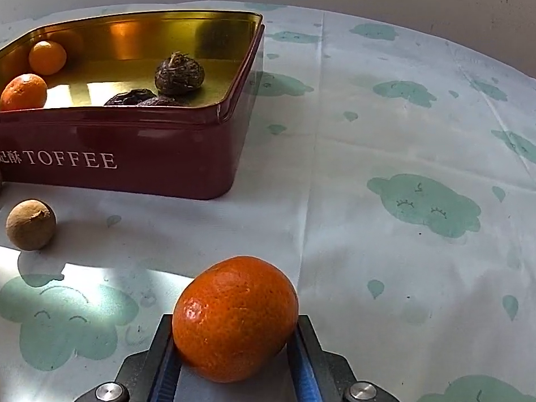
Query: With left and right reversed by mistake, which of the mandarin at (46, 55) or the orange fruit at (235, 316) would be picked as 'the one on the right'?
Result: the mandarin
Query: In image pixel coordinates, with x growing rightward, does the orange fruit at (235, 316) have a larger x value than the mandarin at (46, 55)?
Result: yes
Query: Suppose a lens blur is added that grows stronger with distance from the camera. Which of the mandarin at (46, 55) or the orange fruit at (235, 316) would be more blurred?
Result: the mandarin
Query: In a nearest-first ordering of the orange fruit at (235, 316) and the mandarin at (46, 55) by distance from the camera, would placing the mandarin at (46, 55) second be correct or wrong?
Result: correct
